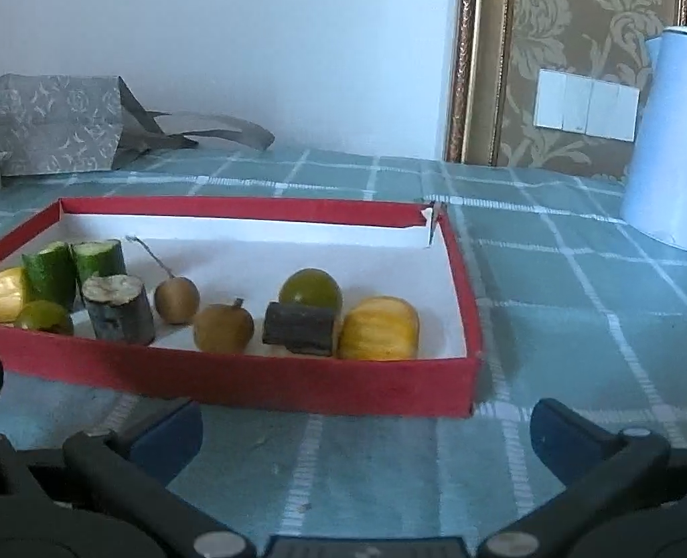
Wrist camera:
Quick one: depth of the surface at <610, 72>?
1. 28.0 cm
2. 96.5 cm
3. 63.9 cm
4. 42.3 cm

3

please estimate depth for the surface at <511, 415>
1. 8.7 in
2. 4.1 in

1

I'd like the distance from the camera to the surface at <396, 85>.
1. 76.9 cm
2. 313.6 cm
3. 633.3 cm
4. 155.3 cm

1

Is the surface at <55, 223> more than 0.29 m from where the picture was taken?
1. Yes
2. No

1

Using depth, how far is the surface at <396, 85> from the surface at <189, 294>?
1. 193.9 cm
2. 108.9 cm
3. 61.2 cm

3

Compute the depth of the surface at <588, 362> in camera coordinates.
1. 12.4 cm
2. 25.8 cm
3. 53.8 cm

2

